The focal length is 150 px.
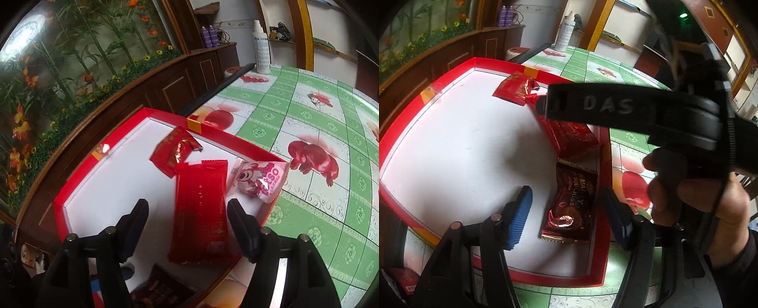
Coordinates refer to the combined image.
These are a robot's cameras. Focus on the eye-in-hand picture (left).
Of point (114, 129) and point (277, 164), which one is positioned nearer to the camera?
point (277, 164)

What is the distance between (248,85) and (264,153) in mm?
248

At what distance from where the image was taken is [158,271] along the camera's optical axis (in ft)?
0.34

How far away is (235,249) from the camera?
107mm

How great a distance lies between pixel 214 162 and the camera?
0.551ft

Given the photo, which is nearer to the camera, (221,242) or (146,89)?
(221,242)

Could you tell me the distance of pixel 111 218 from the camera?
167 mm

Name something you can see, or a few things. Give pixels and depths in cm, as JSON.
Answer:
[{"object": "small red packet", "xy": [173, 151], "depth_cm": 18.5}, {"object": "pink packet", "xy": [258, 180], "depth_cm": 11.7}, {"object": "green floral tablecloth", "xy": [308, 142], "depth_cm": 15.8}, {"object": "long red packet", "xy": [201, 208], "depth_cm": 13.3}, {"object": "wooden cabinet", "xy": [166, 90], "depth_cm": 95.3}, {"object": "white bottle", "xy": [260, 52], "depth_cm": 27.9}]

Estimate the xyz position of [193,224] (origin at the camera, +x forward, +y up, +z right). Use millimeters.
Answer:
(126, -56, 6)

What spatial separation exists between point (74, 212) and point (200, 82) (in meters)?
1.28

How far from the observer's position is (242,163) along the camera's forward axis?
160mm

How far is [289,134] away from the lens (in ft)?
0.58

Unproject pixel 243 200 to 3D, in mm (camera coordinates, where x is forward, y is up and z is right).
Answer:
(141, -38, 60)

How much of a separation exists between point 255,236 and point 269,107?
0.809 ft

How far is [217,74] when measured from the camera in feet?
3.66

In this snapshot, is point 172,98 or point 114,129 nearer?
point 114,129

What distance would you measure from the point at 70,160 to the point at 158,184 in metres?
0.77

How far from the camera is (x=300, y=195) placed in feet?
0.41
